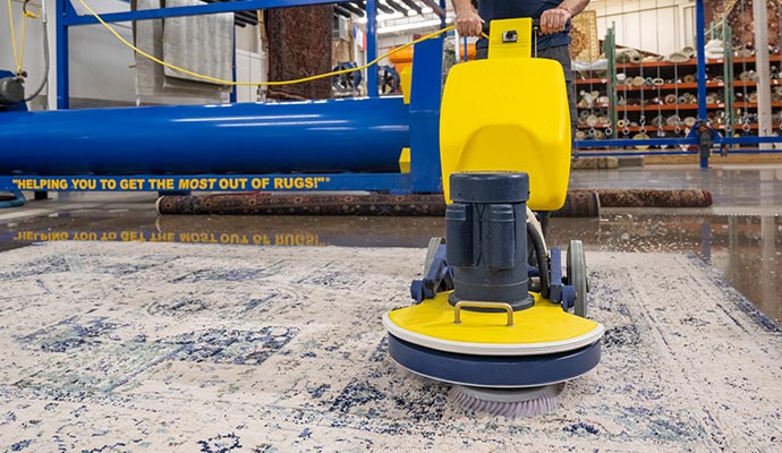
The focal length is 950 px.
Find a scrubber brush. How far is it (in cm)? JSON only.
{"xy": [508, 400], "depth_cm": 227.6}
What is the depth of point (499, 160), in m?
2.678
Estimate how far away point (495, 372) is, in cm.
222.6
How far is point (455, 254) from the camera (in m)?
2.401
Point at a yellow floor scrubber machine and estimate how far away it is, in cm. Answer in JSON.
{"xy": [499, 240], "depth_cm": 236.3}
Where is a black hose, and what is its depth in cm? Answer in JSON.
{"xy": [540, 257], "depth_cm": 262.4}
